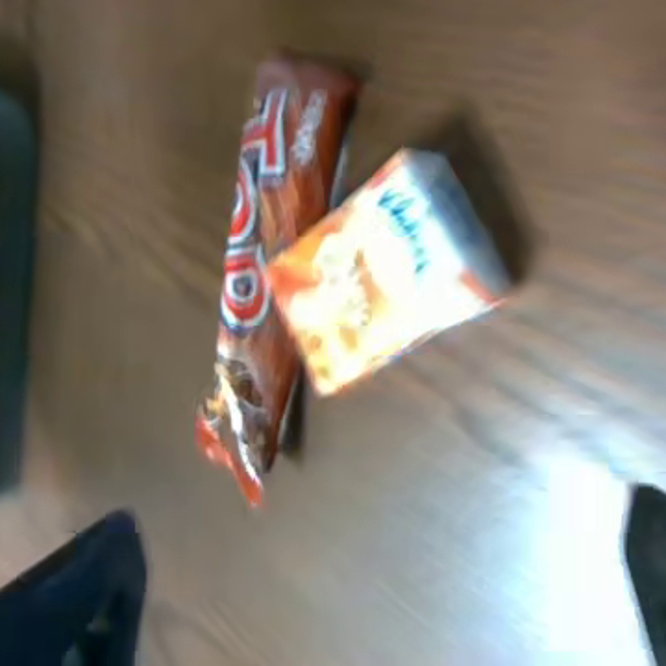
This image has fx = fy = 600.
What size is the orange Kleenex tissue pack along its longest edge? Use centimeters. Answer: 7.7 cm
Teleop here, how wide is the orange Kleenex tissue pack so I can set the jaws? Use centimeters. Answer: 4.9 cm
